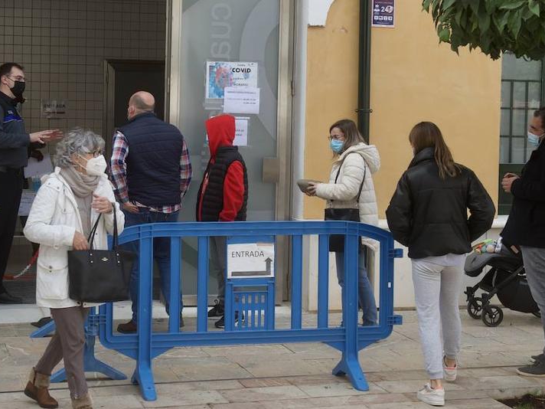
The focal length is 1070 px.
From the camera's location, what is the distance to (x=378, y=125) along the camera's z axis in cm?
896

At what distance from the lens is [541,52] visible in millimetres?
5686

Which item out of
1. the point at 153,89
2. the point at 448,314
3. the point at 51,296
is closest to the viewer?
the point at 51,296

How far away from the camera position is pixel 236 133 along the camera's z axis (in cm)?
882

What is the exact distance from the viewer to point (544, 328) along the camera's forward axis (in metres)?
6.85

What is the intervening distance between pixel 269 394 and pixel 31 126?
7238 millimetres

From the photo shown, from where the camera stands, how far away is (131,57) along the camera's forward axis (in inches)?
503

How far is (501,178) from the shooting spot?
980cm

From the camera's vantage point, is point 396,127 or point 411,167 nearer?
point 411,167

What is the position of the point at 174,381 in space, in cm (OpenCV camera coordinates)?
(-59, 107, 643)

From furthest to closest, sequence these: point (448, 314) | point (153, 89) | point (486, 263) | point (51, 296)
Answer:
point (153, 89) → point (486, 263) → point (448, 314) → point (51, 296)

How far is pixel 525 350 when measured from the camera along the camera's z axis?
305 inches

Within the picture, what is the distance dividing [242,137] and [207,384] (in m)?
2.94

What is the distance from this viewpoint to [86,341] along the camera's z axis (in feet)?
20.3

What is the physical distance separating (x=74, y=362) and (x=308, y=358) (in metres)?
2.16

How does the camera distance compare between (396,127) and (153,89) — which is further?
(153,89)

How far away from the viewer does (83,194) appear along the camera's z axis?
5580mm

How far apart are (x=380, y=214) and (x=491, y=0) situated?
394cm

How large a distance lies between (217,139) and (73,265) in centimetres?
271

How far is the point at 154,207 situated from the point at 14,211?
55.1 inches

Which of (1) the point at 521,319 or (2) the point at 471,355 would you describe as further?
(1) the point at 521,319

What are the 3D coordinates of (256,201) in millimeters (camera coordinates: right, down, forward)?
(-138, -22, 8968)

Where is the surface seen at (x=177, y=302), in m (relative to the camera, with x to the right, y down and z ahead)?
(-0.56, 0.58, 6.30)
